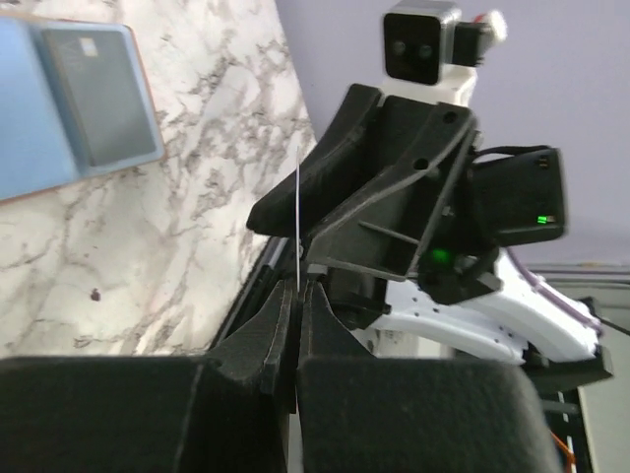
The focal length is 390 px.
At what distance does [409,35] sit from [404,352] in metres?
0.94

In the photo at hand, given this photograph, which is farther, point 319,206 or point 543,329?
point 543,329

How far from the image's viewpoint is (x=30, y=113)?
8.98 inches

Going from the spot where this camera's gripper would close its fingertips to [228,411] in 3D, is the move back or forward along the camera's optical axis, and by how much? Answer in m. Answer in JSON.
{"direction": "back", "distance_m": 0.103}

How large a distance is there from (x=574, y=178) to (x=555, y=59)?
20.5 centimetres

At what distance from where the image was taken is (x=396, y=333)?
106.2cm

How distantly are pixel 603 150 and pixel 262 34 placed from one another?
525 millimetres

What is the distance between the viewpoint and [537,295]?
1.245ft

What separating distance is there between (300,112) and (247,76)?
0.15m

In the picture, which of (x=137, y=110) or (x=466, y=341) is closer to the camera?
(x=137, y=110)

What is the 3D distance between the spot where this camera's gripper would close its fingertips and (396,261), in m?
0.08

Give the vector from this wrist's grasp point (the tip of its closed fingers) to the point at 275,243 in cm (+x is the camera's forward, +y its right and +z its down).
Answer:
(37.4, -5.2, -1.5)

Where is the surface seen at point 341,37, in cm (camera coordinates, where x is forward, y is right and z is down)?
(56.2, 3.3, -29.8)

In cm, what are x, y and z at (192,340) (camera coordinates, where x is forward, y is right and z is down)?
(37.9, -12.4, 9.8)

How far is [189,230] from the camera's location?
37.5cm

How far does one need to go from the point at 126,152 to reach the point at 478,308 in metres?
0.35

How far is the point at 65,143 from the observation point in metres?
0.25

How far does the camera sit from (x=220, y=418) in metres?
0.04

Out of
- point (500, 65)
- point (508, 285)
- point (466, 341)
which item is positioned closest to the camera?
point (508, 285)

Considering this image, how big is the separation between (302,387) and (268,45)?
0.56 metres

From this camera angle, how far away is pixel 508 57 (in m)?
0.52

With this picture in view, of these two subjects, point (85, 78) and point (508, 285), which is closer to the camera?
point (85, 78)

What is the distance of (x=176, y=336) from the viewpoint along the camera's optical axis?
35.9 centimetres

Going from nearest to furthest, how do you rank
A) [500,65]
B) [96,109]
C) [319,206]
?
[319,206], [96,109], [500,65]

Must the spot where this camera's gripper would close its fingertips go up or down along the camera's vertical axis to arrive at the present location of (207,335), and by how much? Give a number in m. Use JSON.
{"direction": "down", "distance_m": 0.079}

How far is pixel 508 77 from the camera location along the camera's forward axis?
538 mm

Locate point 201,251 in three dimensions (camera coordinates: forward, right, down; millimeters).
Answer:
(392, -119, 11)
